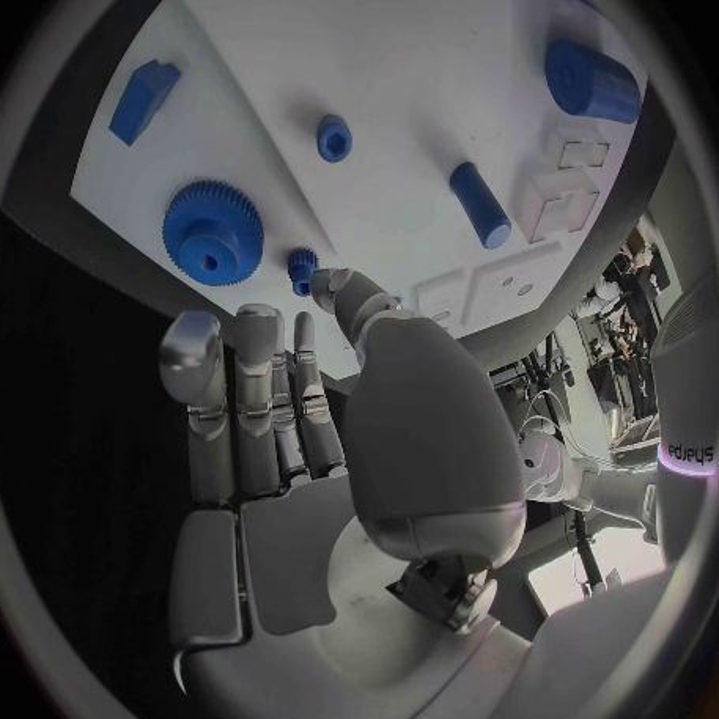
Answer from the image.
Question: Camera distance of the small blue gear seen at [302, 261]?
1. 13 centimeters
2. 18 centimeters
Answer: 1. 13 centimeters

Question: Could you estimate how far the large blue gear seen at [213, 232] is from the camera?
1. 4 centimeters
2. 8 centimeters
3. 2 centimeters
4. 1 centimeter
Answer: 2. 8 centimeters

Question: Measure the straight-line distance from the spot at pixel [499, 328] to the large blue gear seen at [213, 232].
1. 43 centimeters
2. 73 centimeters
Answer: 1. 43 centimeters

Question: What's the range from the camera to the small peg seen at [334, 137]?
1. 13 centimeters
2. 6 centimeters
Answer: 2. 6 centimeters

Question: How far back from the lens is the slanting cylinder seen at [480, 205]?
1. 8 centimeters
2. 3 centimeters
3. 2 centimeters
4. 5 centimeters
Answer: 1. 8 centimeters

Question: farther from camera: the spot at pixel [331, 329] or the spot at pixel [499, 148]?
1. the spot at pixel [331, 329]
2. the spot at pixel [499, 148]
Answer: 1. the spot at pixel [331, 329]

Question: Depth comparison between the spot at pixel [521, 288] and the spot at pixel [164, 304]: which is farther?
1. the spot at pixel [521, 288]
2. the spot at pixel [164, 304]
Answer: 1. the spot at pixel [521, 288]

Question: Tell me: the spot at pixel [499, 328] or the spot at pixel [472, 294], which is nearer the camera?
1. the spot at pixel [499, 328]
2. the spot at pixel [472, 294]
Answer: 2. the spot at pixel [472, 294]

